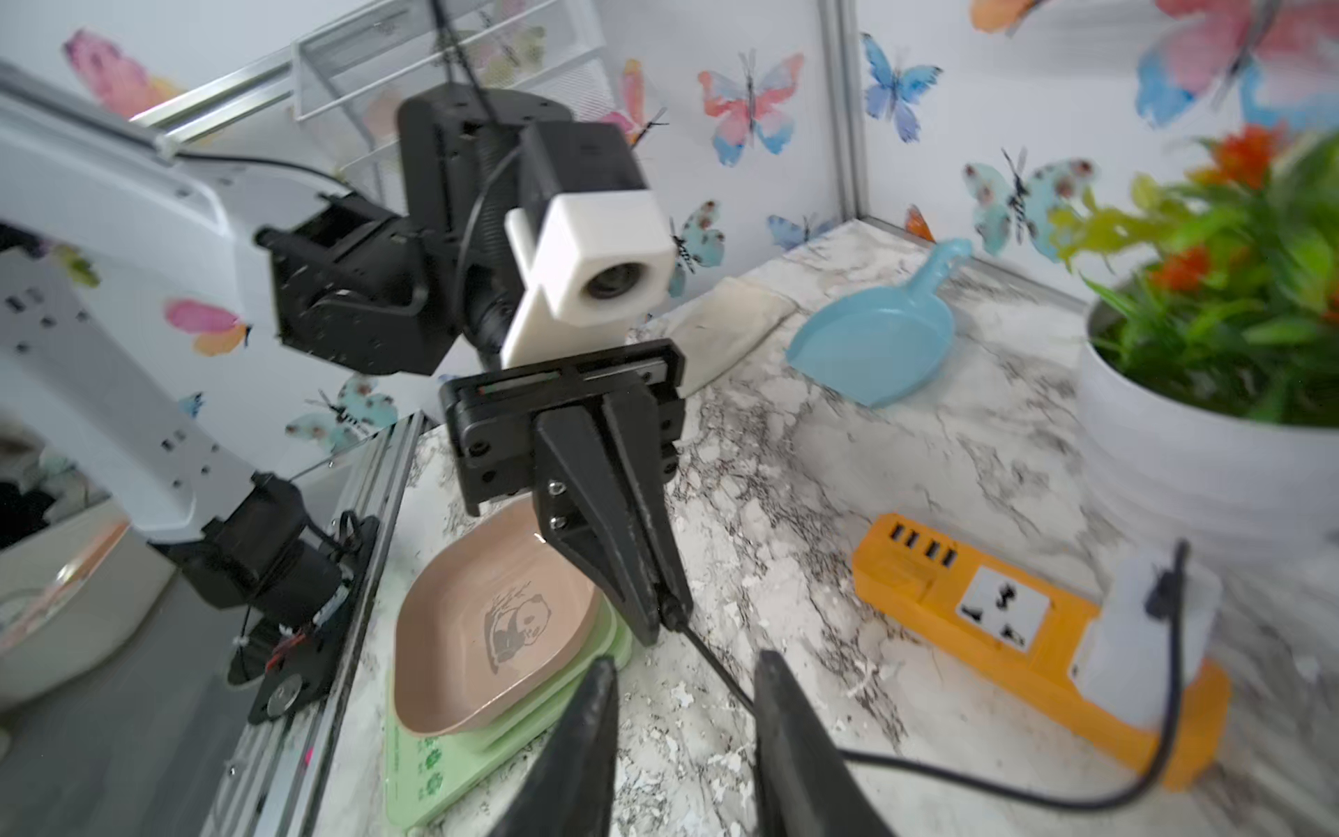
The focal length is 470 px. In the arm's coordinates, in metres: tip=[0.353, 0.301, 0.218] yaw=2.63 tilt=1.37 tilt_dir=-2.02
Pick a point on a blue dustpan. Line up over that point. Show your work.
Blue dustpan: pixel (872, 347)
Where the gripper would land: below the picture
Gap right in the picture ~ 0.144 m
Gap up in the picture ~ 0.364 m
Picture right, in the arm's axes = (cos(yaw), sin(yaw)) = (cos(2.63), sin(2.63)) = (-0.872, 0.490)
Picture up, in the arm's axes = (-sin(yaw), cos(yaw)) = (-0.490, -0.872)
Move = gap right * picture right + gap up * picture up = 0.144 * (-0.872, 0.490) + 0.364 * (-0.490, -0.872) = (-0.304, -0.247) m
New position = tip + move = (0.353, 0.301) + (-0.304, -0.247) = (0.049, 0.054) m
Distance to move = sqrt((-0.304)**2 + (-0.247)**2) = 0.392 m
Lined up before the move (within 0.02 m)? 0.392 >= 0.02, so no
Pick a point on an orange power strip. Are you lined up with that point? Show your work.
Orange power strip: pixel (923, 573)
Where the gripper would land: below the picture
Gap right in the picture ~ 0.096 m
Gap up in the picture ~ 0.117 m
Picture right, in the arm's axes = (cos(yaw), sin(yaw)) = (cos(2.63), sin(2.63)) = (-0.872, 0.490)
Picture up, in the arm's axes = (-sin(yaw), cos(yaw)) = (-0.490, -0.872)
Move = gap right * picture right + gap up * picture up = 0.096 * (-0.872, 0.490) + 0.117 * (-0.490, -0.872) = (-0.141, -0.055) m
New position = tip + move = (0.353, 0.301) + (-0.141, -0.055) = (0.212, 0.246) m
Distance to move = sqrt((-0.141)**2 + (-0.055)**2) = 0.151 m
Lined up (within 0.02 m)? 0.151 >= 0.02, so no
